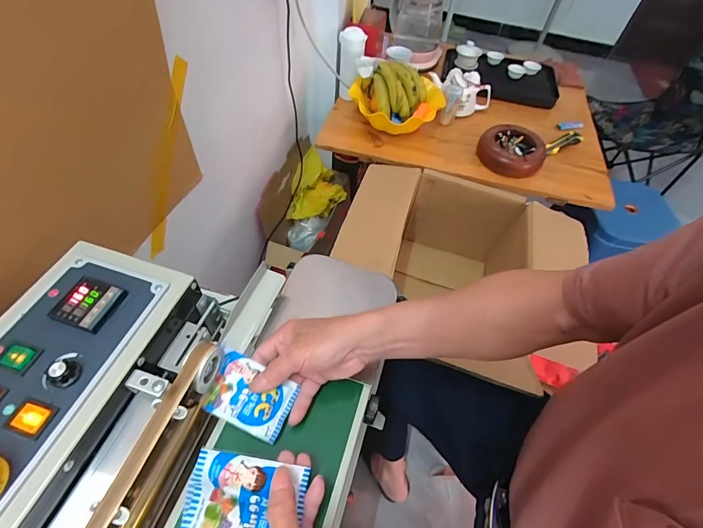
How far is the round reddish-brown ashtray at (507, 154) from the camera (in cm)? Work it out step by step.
Edges: (475, 151), (546, 151)
Actual size: about 18.5 cm
Size in pixels = 546 - 475 = 71 px
Focal length: about 360 px
Depth = focal length * actual size / size in pixels = 360 * 18.5 / 71 = 93.8 cm
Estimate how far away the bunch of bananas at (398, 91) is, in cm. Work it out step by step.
Edges: (401, 62), (401, 122)
Actual size: about 15.9 cm
Size in pixels = 122 - 62 = 60 px
Depth = focal length * actual size / size in pixels = 360 * 15.9 / 60 = 95.4 cm
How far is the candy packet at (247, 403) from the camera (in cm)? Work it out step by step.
Edges: (215, 378), (288, 416)
Actual size: about 8.9 cm
Size in pixels = sqrt((288 - 215)^2 + (416 - 378)^2) = 82 px
Depth = focal length * actual size / size in pixels = 360 * 8.9 / 82 = 39.1 cm
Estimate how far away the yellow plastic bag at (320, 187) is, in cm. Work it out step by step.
Edges: (311, 145), (311, 217)
Actual size: about 23.8 cm
Size in pixels = 217 - 145 = 72 px
Depth = focal length * actual size / size in pixels = 360 * 23.8 / 72 = 119.0 cm
